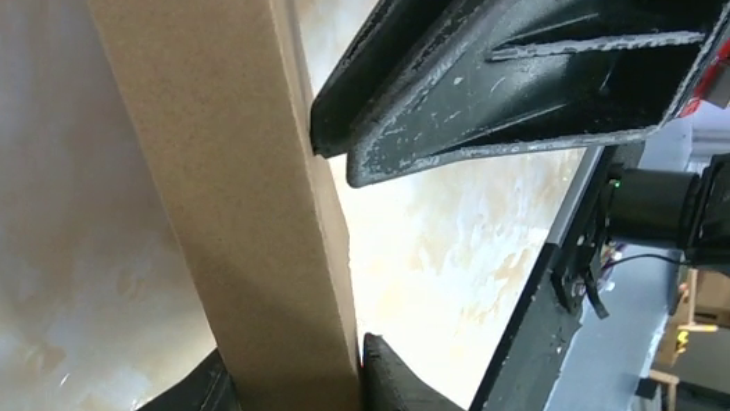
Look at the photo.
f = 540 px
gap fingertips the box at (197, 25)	3.7 inches.
